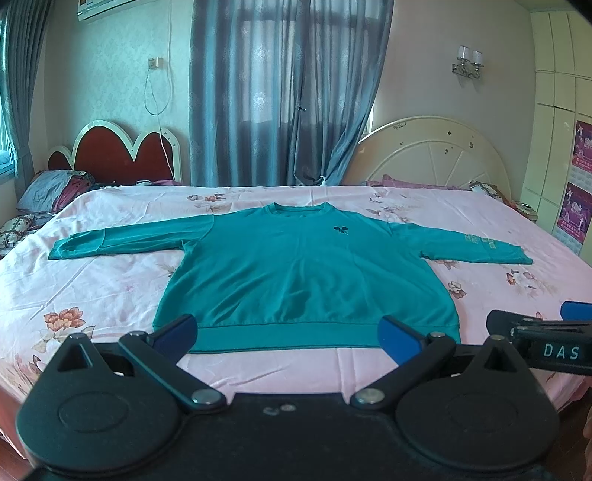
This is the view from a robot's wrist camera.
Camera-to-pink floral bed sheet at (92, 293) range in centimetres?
40 cm
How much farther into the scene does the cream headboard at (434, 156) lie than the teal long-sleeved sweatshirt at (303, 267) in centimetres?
150 cm
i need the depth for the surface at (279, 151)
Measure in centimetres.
191 cm
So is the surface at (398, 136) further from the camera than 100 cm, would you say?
yes
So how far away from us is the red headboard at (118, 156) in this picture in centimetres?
180 cm
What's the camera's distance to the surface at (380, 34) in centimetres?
156 cm
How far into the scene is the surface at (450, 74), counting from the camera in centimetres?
174 cm
